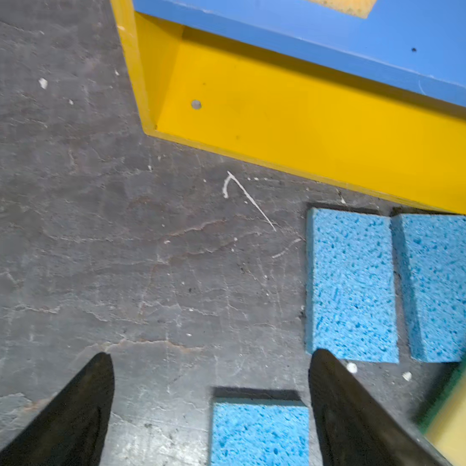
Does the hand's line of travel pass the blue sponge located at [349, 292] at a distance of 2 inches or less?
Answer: no
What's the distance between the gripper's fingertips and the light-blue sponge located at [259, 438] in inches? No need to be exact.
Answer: roughly 7 inches
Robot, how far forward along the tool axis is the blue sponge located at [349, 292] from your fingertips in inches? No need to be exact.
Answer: roughly 5 inches
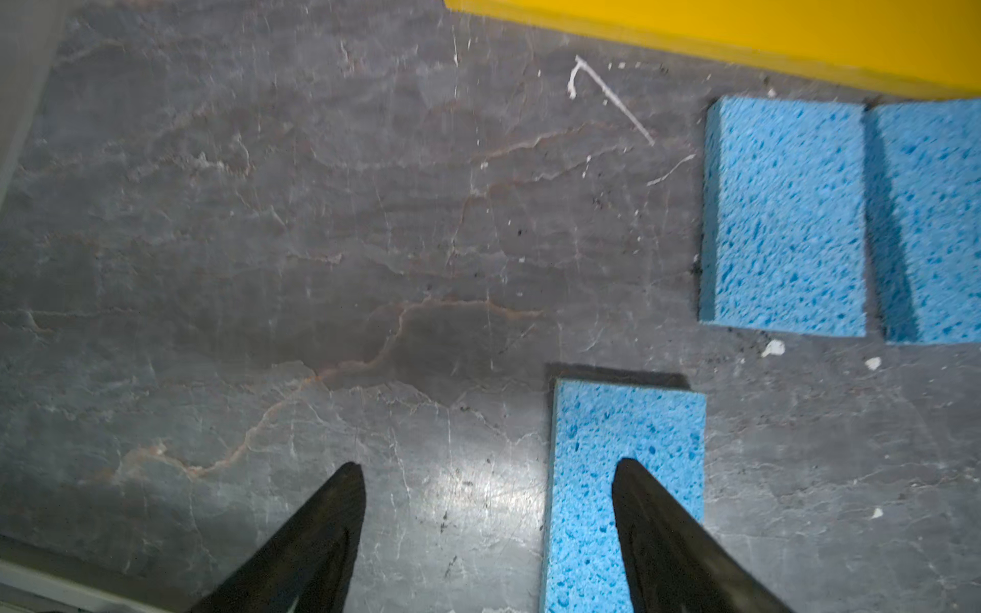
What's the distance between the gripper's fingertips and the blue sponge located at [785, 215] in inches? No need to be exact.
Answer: roughly 8 inches
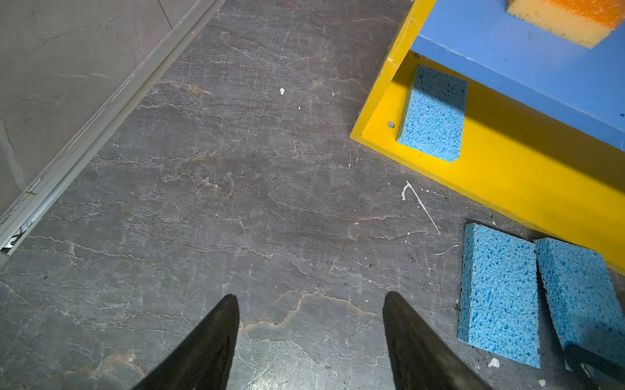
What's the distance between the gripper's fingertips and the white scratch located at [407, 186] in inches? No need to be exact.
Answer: roughly 9 inches
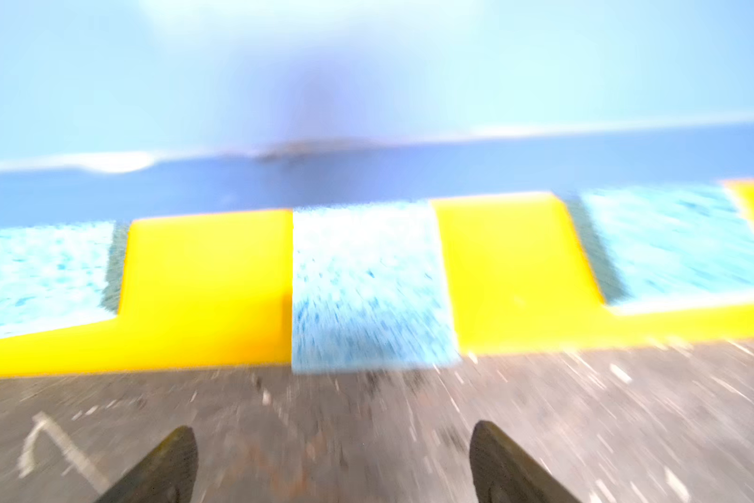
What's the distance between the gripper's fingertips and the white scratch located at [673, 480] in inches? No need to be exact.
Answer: roughly 6 inches
